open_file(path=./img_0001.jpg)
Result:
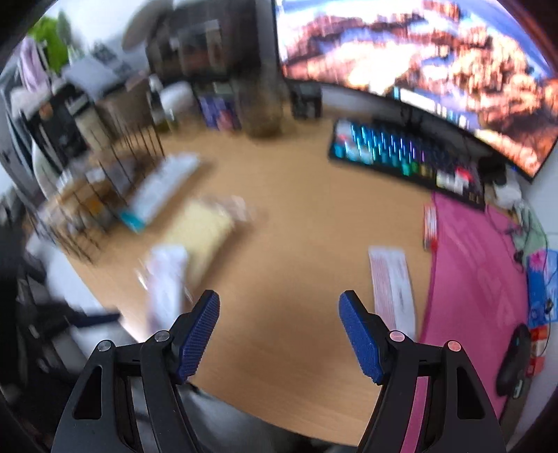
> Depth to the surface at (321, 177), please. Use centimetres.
31.4 cm
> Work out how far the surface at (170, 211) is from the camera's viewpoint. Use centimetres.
29.7 cm
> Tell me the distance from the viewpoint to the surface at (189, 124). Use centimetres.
38.1 cm
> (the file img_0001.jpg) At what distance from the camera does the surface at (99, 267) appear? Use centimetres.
25.2 cm
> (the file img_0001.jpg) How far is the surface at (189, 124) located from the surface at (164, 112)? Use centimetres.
6.6 cm
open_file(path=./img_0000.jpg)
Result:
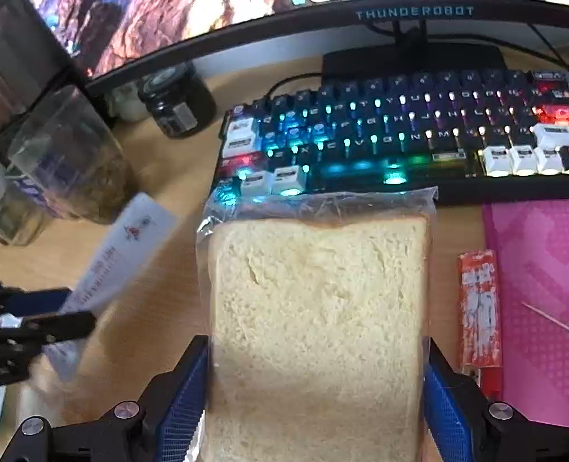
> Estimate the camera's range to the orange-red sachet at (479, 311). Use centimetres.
15.6 cm
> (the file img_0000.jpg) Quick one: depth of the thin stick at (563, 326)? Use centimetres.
13.8 cm
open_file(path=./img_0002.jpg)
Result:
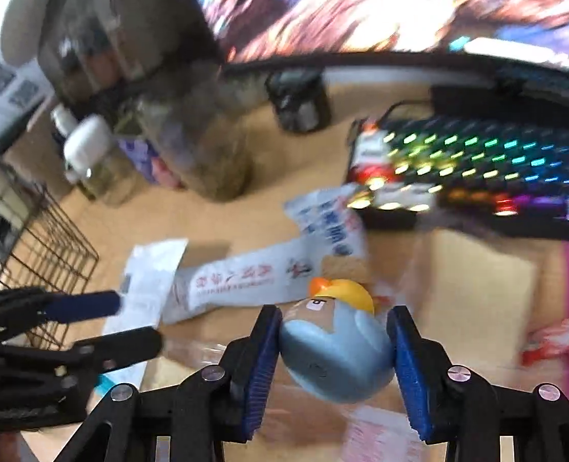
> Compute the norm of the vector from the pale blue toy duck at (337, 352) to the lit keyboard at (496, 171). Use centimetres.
20.4 cm
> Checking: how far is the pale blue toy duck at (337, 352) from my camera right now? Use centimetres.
9.5 cm
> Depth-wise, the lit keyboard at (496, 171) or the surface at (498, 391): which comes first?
The surface at (498, 391)
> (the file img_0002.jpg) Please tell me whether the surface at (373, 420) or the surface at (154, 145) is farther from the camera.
The surface at (154, 145)
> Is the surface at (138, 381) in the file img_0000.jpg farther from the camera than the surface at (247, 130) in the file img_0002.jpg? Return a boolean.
False
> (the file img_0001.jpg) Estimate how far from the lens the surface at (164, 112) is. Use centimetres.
35.1 cm
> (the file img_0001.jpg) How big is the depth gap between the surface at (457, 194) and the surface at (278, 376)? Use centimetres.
8.3 cm
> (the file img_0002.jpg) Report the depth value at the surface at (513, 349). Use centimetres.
14.1 cm
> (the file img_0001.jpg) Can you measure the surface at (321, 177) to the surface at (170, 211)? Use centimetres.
23.6 cm
